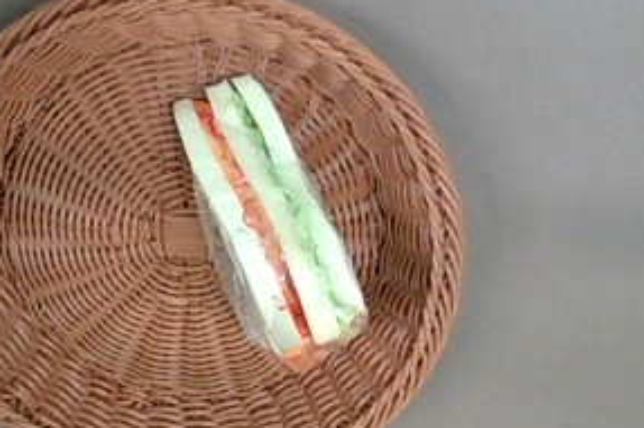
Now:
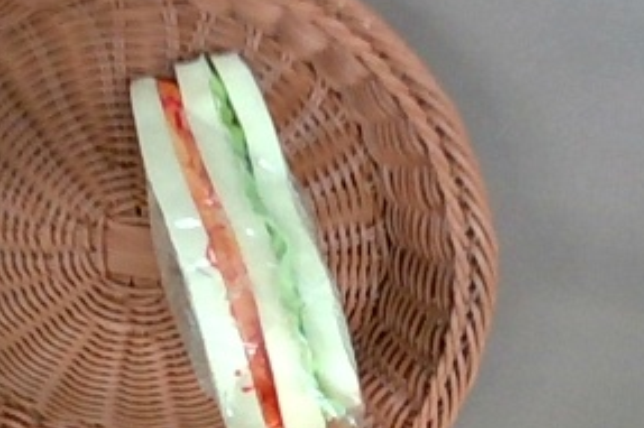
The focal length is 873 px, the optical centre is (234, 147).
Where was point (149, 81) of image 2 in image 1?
[186, 102]
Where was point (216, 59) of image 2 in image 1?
[235, 80]
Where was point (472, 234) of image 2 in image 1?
[440, 192]
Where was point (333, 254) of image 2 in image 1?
[339, 224]
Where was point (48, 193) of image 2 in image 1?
[115, 198]
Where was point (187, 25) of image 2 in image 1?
[210, 57]
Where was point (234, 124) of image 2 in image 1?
[253, 126]
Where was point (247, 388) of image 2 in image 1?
[282, 308]
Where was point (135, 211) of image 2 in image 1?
[183, 205]
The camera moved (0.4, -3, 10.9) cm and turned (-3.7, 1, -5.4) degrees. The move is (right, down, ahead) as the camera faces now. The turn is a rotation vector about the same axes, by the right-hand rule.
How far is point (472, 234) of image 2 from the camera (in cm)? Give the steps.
Same point in image 1: (440, 192)
Lens distortion: small
Without the rotation = (440, 192) rotated by (3.7, -1, 5.4) degrees = (421, 154)
Parallax in y = 154 - 234 = -80 px
Pixels from centre = 154 - 147 = 7 px
Depth = (focal length · move down - pixels from centre · move ahead) / parallax = (873 · (-3) - 7 · 10.9) / (-80) = (-2619 - 76.3) / (-80) = -2695.3 / (-80) = 33.7 cm
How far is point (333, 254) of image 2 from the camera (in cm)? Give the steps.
Same point in image 1: (339, 224)
Lens distortion: small
Without the rotation = (339, 224) rotated by (3.7, -1, 5.4) degrees = (318, 176)
Parallax in y = 176 - 254 = -78 px
Pixels from centre = 176 - 147 = 29 px
Depth = (focal length · move down - pixels from centre · move ahead) / parallax = (873 · (-3) - 29 · 10.9) / (-78) = (-2619 - 316.1) / (-78) = -2935.1 / (-78) = 37.6 cm
